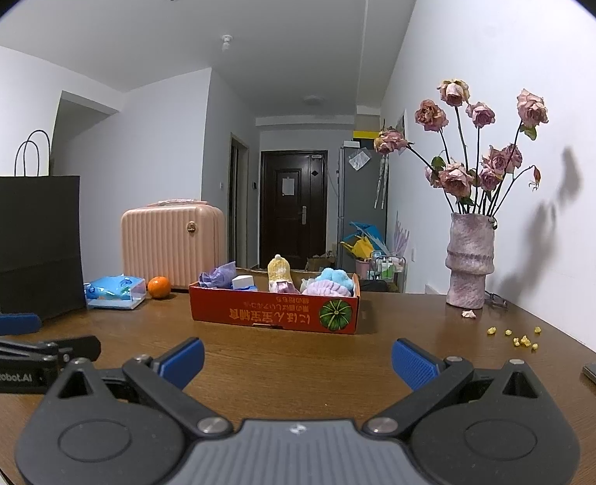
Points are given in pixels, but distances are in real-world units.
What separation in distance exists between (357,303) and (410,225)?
1.845 metres

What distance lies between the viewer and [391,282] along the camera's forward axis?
2193 mm

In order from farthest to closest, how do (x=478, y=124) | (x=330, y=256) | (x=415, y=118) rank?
1. (x=330, y=256)
2. (x=415, y=118)
3. (x=478, y=124)

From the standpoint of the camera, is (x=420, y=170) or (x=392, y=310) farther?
(x=420, y=170)

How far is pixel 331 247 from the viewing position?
16.871 ft

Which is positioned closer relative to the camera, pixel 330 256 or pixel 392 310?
pixel 392 310

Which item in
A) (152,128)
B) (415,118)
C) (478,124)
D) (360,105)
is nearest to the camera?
(478,124)

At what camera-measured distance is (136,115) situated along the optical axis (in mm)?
2999

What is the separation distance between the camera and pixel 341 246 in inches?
130.20

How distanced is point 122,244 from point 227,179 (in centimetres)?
315.5

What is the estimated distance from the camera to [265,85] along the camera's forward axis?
3.505 meters

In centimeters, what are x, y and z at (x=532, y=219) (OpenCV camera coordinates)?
(65.8, -8.5, 61.8)

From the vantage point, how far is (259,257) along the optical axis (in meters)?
5.326

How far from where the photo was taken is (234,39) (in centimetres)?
233.4

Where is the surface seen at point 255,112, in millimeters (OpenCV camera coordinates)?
(-709, -2214, 4550)

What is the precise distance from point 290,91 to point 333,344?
4012mm

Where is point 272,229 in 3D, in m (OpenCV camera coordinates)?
(-0.466, -0.234, 5.233)

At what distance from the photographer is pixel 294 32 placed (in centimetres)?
224.9

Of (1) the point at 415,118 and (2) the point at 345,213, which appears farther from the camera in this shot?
(2) the point at 345,213

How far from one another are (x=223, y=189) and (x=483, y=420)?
382.3cm

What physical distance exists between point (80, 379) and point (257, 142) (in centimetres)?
532.8

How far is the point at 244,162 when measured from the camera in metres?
4.402

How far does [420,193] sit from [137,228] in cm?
176.2
